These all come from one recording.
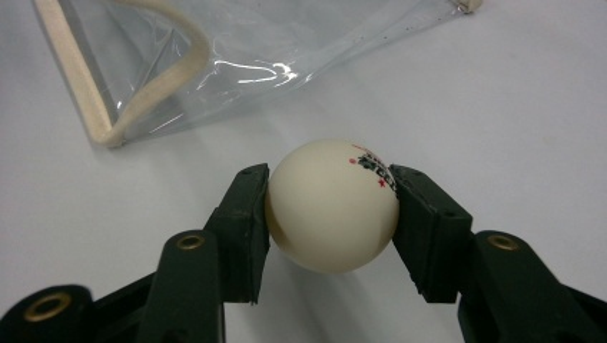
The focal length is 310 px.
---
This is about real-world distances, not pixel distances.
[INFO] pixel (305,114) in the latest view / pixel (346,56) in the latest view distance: 5 centimetres
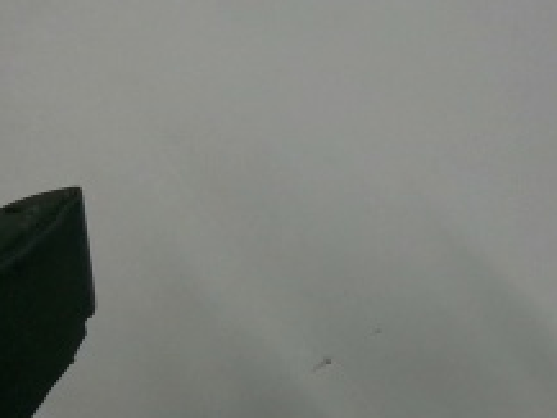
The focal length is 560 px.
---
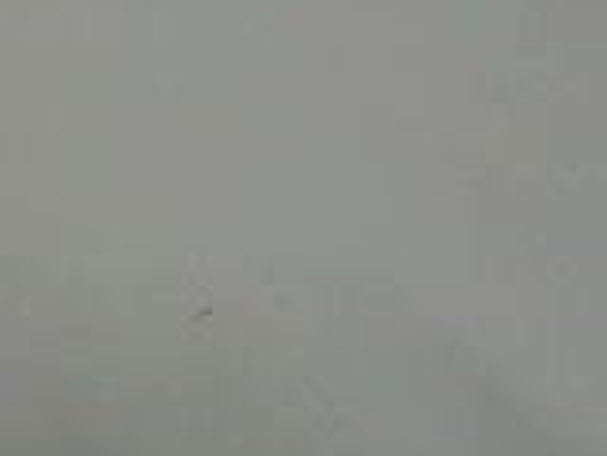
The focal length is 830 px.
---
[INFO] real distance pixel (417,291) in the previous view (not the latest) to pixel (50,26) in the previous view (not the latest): 17 centimetres
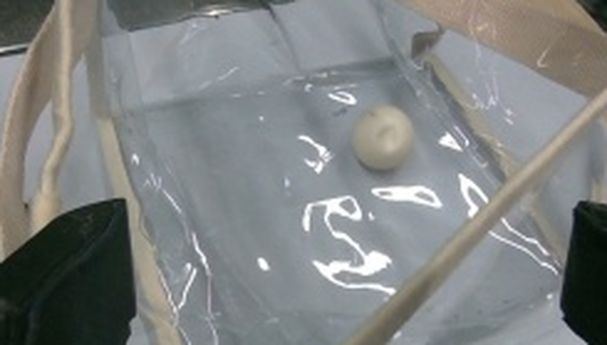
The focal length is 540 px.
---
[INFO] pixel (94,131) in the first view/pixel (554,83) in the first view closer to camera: pixel (94,131) in the first view
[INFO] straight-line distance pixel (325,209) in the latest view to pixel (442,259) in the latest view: 21 centimetres
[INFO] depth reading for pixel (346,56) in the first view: 19 centimetres
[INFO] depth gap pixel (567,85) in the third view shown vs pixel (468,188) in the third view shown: 4 centimetres
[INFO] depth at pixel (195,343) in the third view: 19 centimetres
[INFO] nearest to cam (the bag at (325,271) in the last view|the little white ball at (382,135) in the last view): the bag
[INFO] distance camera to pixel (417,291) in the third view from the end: 17 centimetres
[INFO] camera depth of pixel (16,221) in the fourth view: 16 centimetres
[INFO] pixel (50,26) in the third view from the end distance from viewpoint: 22 centimetres
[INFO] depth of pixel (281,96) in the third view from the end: 21 centimetres
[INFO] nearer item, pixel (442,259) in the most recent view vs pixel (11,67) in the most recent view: pixel (442,259) in the most recent view
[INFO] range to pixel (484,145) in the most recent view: 37 centimetres
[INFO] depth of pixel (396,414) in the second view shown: 15 centimetres
